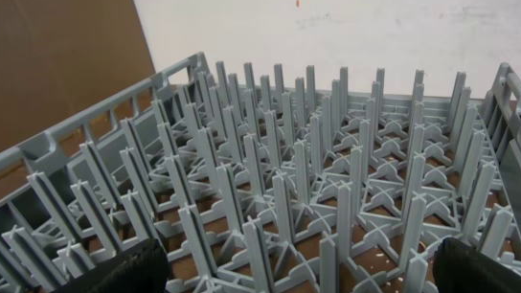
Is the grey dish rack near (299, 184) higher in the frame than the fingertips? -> yes
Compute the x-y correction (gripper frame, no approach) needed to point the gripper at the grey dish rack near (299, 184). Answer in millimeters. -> right: 3 millimeters and down: 99 millimeters
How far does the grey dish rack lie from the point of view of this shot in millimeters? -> 311 millimeters
